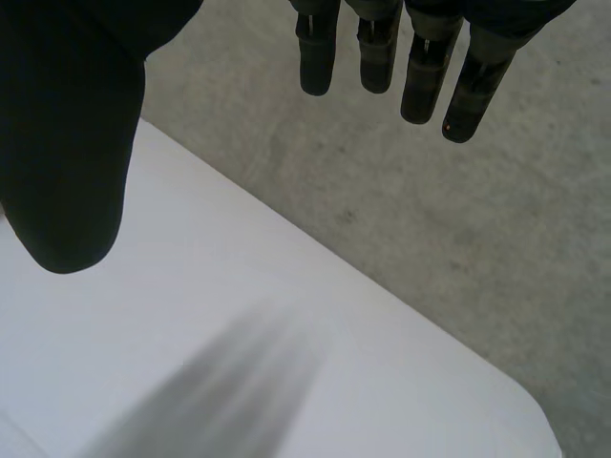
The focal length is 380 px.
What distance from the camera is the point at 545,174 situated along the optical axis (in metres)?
0.575

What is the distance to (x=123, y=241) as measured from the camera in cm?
40.4

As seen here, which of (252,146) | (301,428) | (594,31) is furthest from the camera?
(252,146)

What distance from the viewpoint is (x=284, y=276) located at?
52.5 cm

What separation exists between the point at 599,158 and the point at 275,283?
0.508 metres

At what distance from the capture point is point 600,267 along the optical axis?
0.575 metres

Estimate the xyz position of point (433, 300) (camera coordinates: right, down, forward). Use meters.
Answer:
(0.234, 0.132, 0.666)

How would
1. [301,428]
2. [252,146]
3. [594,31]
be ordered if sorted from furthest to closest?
[252,146] → [594,31] → [301,428]

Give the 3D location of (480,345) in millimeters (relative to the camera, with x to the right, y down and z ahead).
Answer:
(313, 211, 655)

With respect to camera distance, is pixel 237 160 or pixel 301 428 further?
pixel 237 160

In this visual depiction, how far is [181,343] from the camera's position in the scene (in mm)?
332

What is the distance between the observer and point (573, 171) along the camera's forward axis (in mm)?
563

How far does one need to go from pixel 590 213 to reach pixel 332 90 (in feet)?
1.480

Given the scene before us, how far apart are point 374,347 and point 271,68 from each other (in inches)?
20.01

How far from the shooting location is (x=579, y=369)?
61.2 cm

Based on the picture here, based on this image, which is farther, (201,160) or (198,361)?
(201,160)

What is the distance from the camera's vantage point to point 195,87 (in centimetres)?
73.7

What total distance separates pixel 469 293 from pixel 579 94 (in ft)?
1.129

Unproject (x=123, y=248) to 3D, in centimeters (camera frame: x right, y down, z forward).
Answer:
(-18.8, 2.4, 39.5)

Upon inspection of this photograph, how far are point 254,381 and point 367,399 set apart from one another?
0.131 meters

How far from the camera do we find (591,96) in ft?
1.768

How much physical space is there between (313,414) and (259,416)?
0.056 metres

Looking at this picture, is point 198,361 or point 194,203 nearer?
point 198,361
